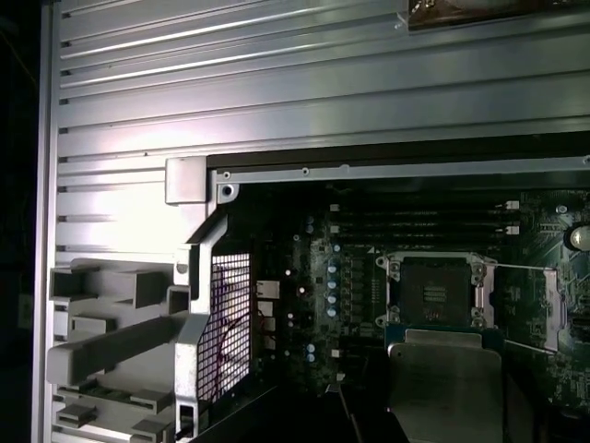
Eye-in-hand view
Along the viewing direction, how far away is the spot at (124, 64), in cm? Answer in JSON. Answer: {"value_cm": 42.4}
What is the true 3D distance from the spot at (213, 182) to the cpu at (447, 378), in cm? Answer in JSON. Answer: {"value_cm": 15.2}
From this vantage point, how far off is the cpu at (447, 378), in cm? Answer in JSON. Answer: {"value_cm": 11.6}
